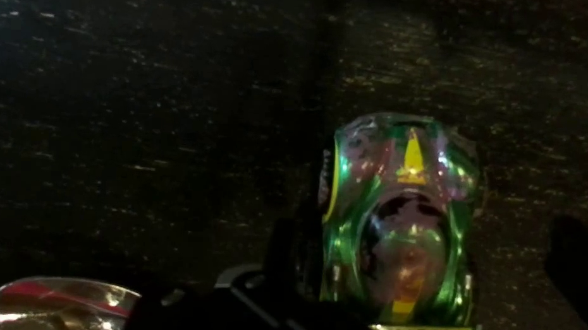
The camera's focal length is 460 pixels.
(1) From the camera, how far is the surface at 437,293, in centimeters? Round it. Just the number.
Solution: 14
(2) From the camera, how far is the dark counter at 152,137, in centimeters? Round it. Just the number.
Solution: 19
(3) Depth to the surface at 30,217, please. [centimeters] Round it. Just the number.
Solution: 19
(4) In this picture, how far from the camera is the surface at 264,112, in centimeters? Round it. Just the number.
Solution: 18
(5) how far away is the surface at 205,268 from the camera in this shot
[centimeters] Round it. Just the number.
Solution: 19
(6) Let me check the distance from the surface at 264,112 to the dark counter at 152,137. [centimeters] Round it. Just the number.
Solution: 4
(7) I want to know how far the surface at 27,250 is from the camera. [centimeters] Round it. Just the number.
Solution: 20
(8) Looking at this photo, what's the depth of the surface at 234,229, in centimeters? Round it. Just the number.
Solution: 19
